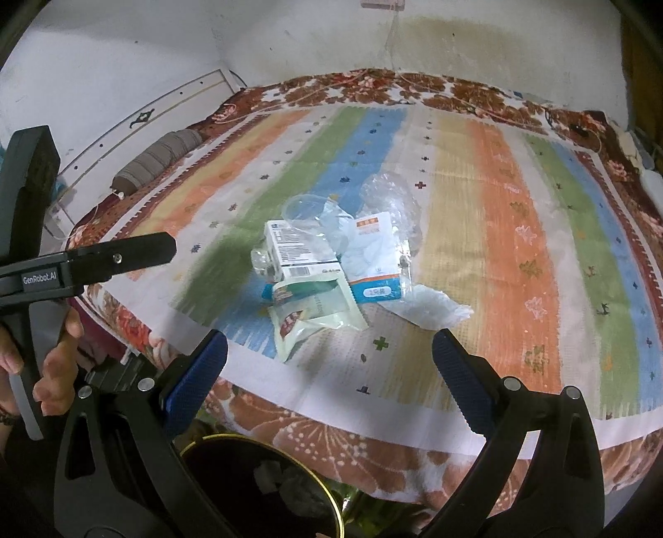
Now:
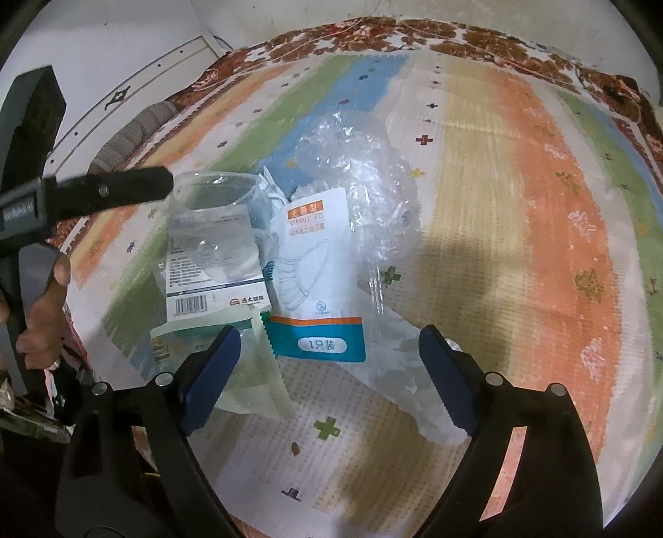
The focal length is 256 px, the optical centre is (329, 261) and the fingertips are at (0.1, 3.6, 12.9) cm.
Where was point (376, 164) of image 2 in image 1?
[403, 201]
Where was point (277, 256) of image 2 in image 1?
[346, 247]
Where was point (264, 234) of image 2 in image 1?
[335, 236]
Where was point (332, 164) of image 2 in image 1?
[382, 199]
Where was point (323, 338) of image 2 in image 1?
[378, 287]
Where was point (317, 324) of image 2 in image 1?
[376, 279]
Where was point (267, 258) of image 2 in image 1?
[337, 249]
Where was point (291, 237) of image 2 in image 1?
[359, 235]
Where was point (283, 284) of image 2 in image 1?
[352, 262]
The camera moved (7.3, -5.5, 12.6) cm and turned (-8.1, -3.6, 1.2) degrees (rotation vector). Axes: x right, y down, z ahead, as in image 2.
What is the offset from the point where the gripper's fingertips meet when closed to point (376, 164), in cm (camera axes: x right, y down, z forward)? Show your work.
In image 1: (403, 201)
Lens distortion: too large to triangulate
Estimated depth: about 13.0 cm
Right of the camera: about 2.6 cm
Down from the camera: about -5.3 cm
Offset = (right, down, depth) - fingertips = (2.6, -5.3, 13.0) - (0.1, 3.6, 12.9) = (2.5, -8.9, 0.1) cm
Between the fingers? no
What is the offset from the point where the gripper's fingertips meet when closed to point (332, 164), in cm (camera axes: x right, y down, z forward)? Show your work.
In image 1: (382, 199)
Lens distortion: small
Without the rotation = (382, 199) rotated by (8.1, 3.6, -1.2) degrees = (400, 156)
Shift in x = 400 - 332 = 68 px
Pixels from centre = 400 - 329 = 71 px
Depth = (focal length * move right - pixels from centre * move ahead) / shift = (256 * 7.3 - 71 * 12.6) / 68 = (1868.8 - 894.6) / 68 = 974.2 / 68 = 14.3 cm
Right of the camera: about 0.2 cm
Down from the camera: about -5.8 cm
Offset = (right, down, depth) - fingertips = (0.2, -5.8, 14.3) - (0.1, 3.6, 12.9) = (0.1, -9.4, 1.4) cm
Between the fingers? no
